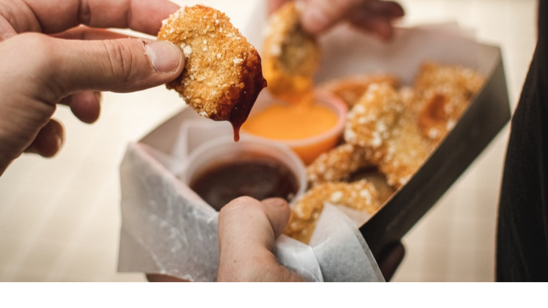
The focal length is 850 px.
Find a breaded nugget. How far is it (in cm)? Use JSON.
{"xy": [213, 65], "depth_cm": 35.4}
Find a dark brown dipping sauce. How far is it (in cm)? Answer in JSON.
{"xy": [245, 181], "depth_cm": 40.3}
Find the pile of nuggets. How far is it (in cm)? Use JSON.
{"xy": [382, 138], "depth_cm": 42.8}
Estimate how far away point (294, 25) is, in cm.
47.4
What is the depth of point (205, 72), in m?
0.36
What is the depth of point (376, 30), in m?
0.50
